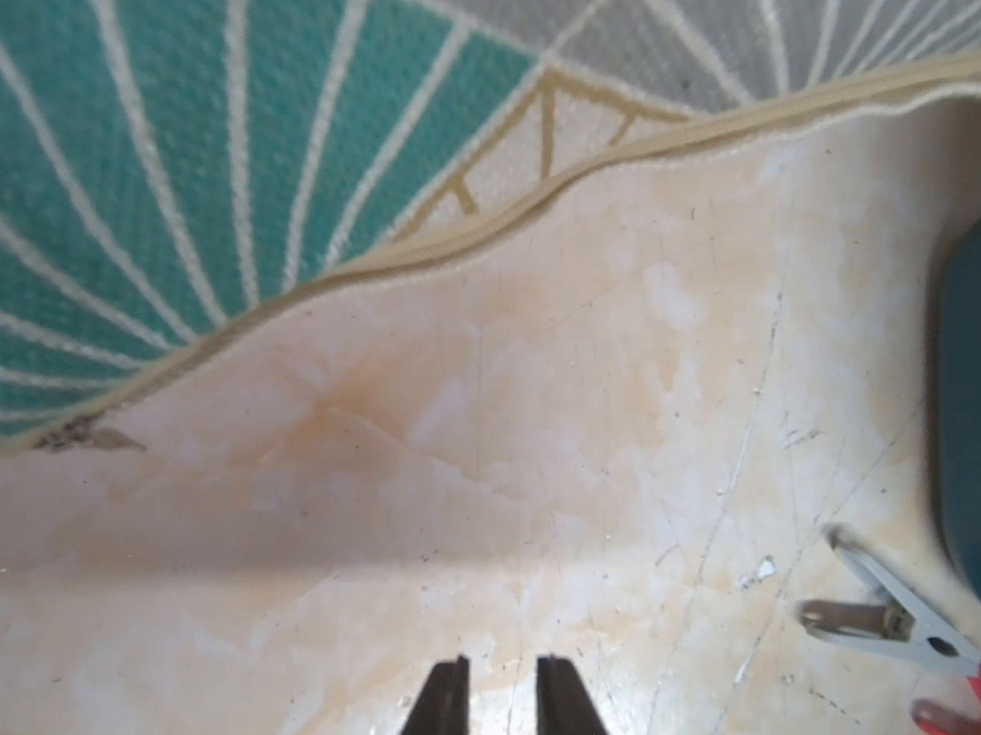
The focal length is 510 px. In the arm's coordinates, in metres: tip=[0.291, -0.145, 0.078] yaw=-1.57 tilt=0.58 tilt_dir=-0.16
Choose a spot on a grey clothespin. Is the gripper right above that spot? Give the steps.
Grey clothespin: at (899, 629)
Spot straight below the gripper: (475, 590)
Gap right in the image ~ 0.141 m
Gap up in the image ~ -0.014 m
Image right, in the arm's axes = (cos(yaw), sin(yaw)) = (cos(-1.57), sin(-1.57)) = (0.001, -1.000)
Image up, in the arm's axes = (-sin(yaw), cos(yaw)) = (1.000, 0.001)
Move = gap right * image right + gap up * image up = 0.141 * (0.001, -1.000) + (-0.014) * (1.000, 0.001) = (-0.014, -0.141) m
Goal = tip + move = (0.291, -0.145) + (-0.014, -0.141) = (0.277, -0.286) m
Length of the move = sqrt((-0.014)**2 + (-0.141)**2) = 0.142 m
Lined up (within 0.02 m)? 0.142 >= 0.02, so no
